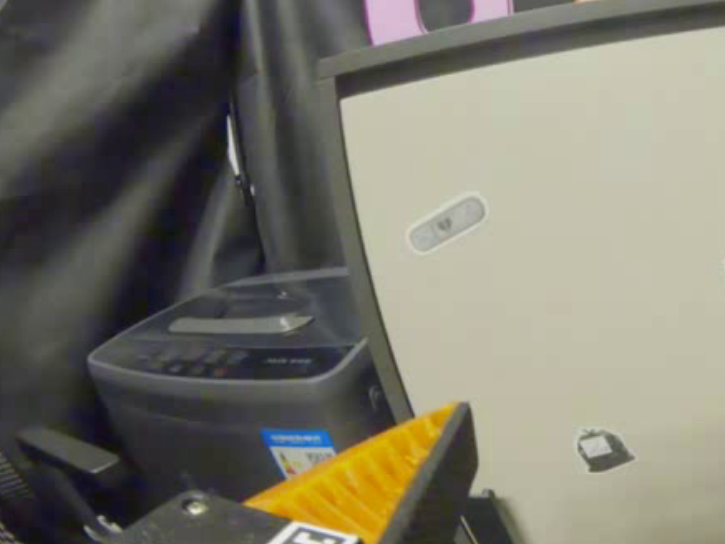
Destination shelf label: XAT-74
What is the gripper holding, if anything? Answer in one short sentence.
The gripper doesn't appear to be holding anything.

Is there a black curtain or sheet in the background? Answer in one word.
Yes

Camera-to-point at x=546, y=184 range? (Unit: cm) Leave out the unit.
26.7

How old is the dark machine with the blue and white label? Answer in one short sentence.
I can't tell its age from the photo.

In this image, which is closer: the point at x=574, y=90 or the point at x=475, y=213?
point at x=574, y=90

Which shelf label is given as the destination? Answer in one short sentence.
The destination shelf label is XAT-74.

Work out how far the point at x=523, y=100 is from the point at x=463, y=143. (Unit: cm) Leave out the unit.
4.2

